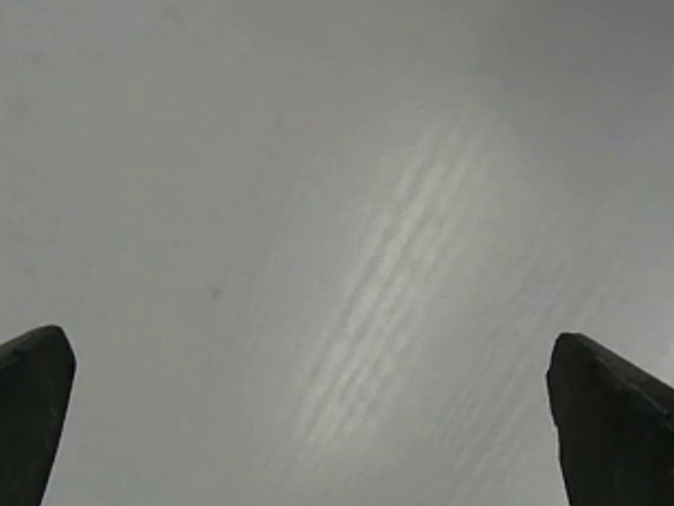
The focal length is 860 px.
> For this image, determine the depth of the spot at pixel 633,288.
The depth is 24.6 cm.
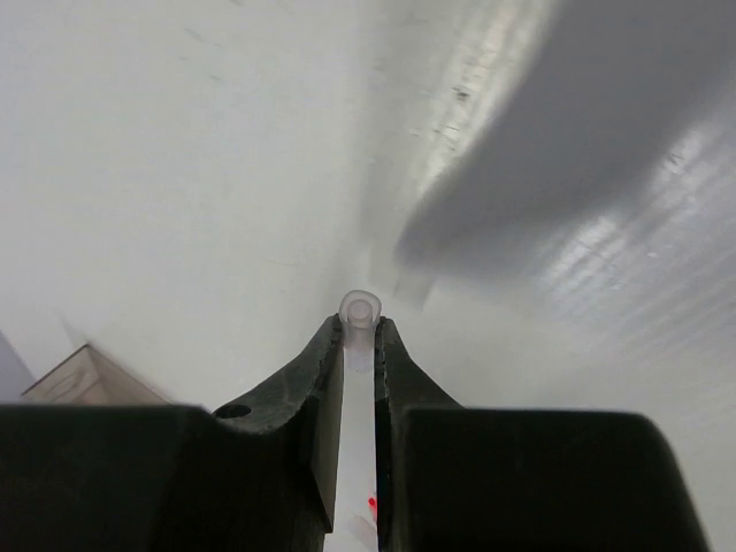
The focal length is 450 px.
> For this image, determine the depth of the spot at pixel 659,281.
The depth is 11.8 cm.
